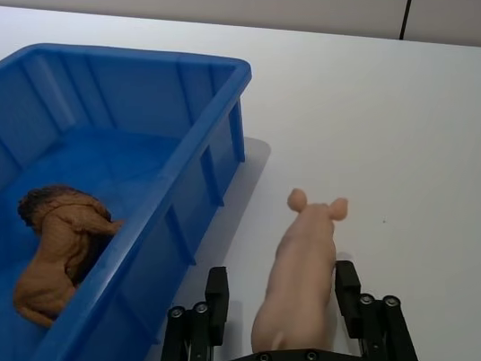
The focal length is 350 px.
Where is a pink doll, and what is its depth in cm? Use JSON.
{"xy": [301, 263], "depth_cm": 15.0}
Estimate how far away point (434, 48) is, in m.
0.391
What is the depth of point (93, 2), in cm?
51.0
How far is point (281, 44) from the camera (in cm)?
41.7
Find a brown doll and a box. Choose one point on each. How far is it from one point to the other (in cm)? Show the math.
Brown doll: pixel (62, 242), depth: about 17.9 cm
Box: pixel (148, 57), depth: about 24.6 cm
Offset in the image plane: about 12.1 cm
Depth offset = 24.6 - 17.9 = 6.7 cm
Total distance = sqrt(offset in the image plane^2 + depth offset^2) = sqrt(12.1^2 + 6.7^2) = 13.8 cm
